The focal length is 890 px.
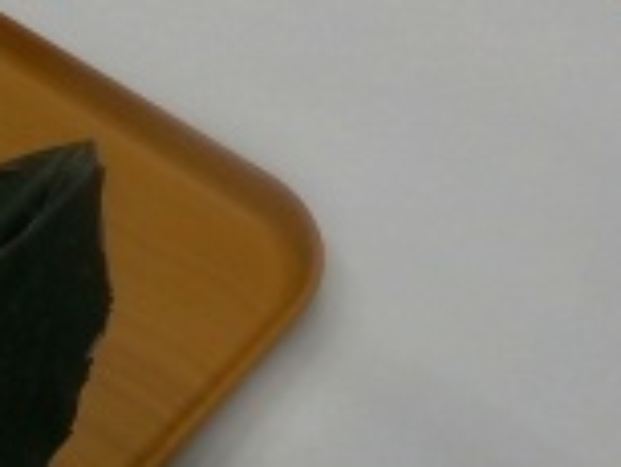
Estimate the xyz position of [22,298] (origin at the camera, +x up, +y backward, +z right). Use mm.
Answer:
(-5, -76, -24)

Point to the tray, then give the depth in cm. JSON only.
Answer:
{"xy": [168, 196], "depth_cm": 25.4}

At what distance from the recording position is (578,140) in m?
0.310

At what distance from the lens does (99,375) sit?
212 mm

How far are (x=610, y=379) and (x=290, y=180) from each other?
10.9 cm

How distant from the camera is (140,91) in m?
0.289

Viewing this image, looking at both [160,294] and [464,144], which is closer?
[160,294]

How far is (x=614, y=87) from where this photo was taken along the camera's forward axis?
1.102 ft

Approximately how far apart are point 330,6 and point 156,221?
137 millimetres

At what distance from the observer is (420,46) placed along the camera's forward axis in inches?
13.08

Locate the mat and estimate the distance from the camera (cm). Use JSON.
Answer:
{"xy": [472, 111], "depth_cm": 31.0}

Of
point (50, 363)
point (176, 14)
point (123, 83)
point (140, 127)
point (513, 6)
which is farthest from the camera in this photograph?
point (513, 6)

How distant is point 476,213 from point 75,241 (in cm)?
20.4

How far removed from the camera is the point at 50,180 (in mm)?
84

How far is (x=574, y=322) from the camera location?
25.2 centimetres

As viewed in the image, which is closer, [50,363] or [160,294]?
[50,363]

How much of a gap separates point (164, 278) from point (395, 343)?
63mm

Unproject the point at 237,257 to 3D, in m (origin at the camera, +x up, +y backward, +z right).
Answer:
(-0.006, -0.243, -0.020)

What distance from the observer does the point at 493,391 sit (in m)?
0.231
